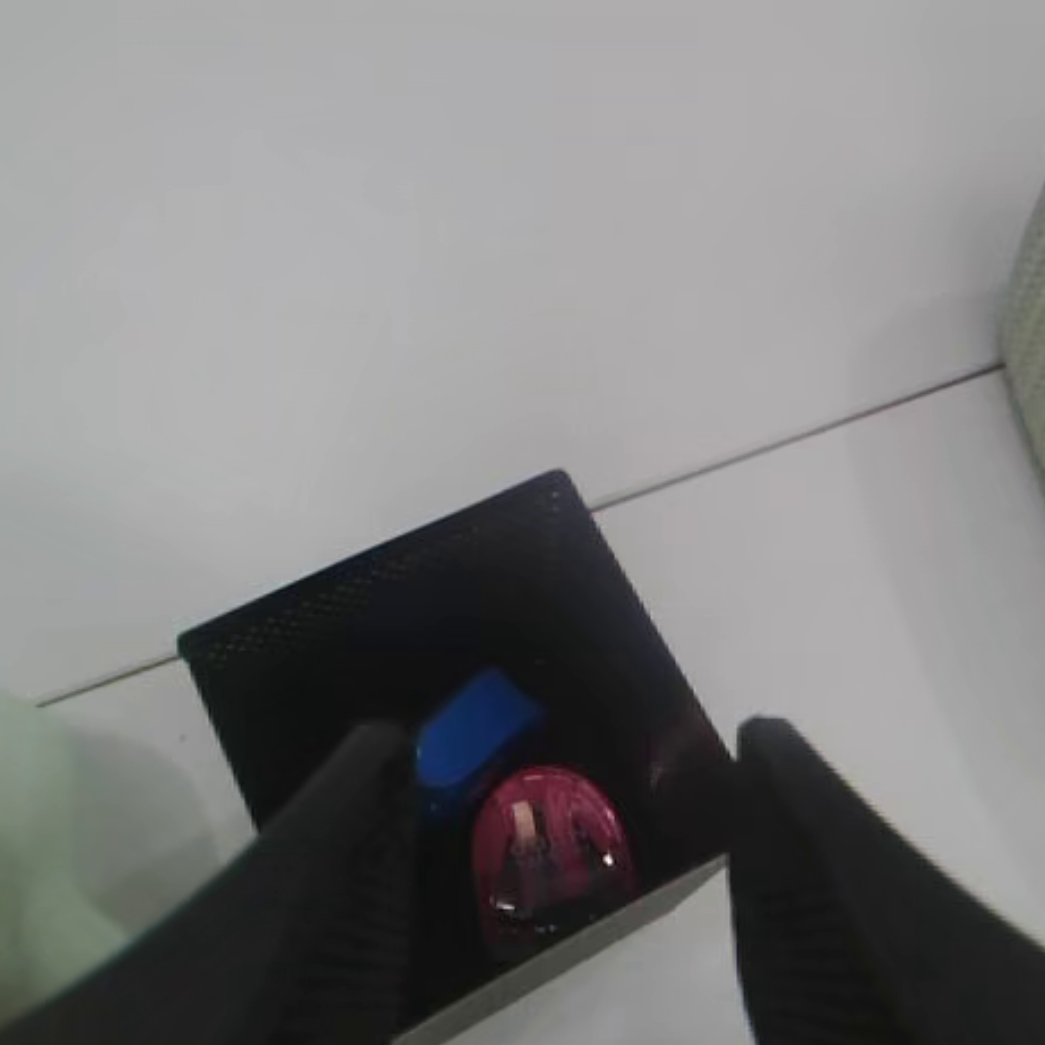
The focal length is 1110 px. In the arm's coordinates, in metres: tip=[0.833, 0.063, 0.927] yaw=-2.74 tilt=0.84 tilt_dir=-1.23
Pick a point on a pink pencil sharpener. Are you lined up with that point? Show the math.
Pink pencil sharpener: at (549, 846)
Spot straight below the gripper: (541, 879)
Offset right in the image: about 0.001 m
Offset up in the image: about 0.005 m
Image right, in the arm's axes = (cos(yaw), sin(yaw)) = (cos(-2.74), sin(-2.74)) = (-0.920, -0.391)
Image up, in the arm's axes = (-sin(yaw), cos(yaw)) = (0.391, -0.920)
Move = offset right * image right + offset up * image up = 0.001 * (-0.920, -0.391) + 0.005 * (0.391, -0.920) = (0.001, -0.005) m
Goal = tip + move = (0.833, 0.063) + (0.001, -0.005) = (0.834, 0.058) m
Distance to move = sqrt(0.001^2 + (-0.005)^2) = 0.005 m
Lined up (within 0.02 m)? 0.005 < 0.02, so yes
